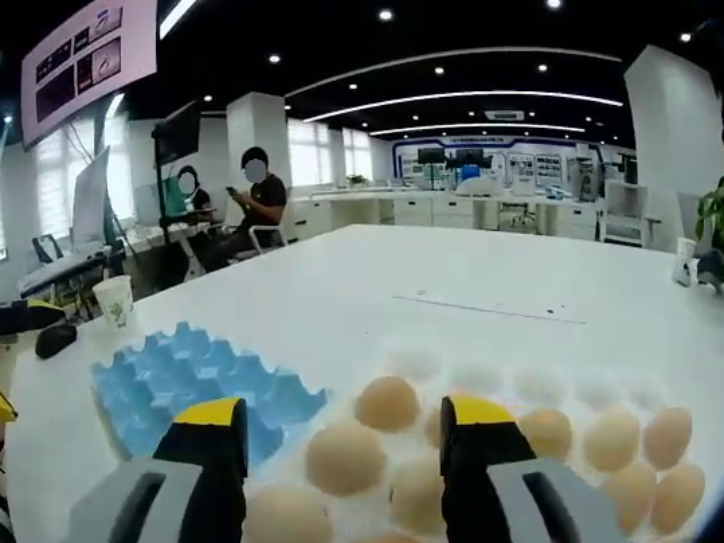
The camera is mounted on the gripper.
[request] whether the cup at (114, 300) is farther from the viewer than the white tray at (540, 386)
[reply] yep
[request] From where this photo was taken, how far away is pixel (384, 171)? [centimeters] Tell me briefly.
[reply] 640.9 cm, roughly.
[request] Which one is closer to the lens, pixel (265, 242) or pixel (496, 241), in this image? Tell me briefly.
[reply] Pixel (496, 241), I think.
[request] Tell me how far into the scene pixel (308, 258) sits, measured from the camera. [centimeters] Tell me briefly.
[reply] Approximately 68.9 cm.
[request] depth from camera for pixel (190, 227)
[centimeters] Answer in a sentence.
[reply] I'd say 188.1 cm.
[request] Compare the depth of pixel (366, 346) and pixel (233, 167). Which is farther? Tell me briefly.
[reply] Pixel (233, 167).
[request] Measure the straight-line distance from the white tray at (540, 386) to the cup at (114, 300). [centimeters] Answer in a sentence.
[reply] They're about 52.9 cm apart.
[request] Pixel (384, 171) is how far from pixel (190, 227)? [centimeters] Tell me briefly.
[reply] Roughly 530.1 cm.
